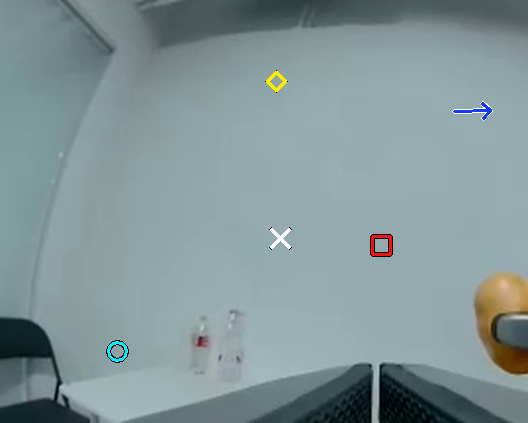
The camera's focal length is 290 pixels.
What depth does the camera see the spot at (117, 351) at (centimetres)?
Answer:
156.0
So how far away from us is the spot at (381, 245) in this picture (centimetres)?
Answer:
115.4
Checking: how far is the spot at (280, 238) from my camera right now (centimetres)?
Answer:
135.4
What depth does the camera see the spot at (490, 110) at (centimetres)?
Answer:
112.5
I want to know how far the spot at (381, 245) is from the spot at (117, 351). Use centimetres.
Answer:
148.9
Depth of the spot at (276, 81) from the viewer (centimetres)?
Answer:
168.1
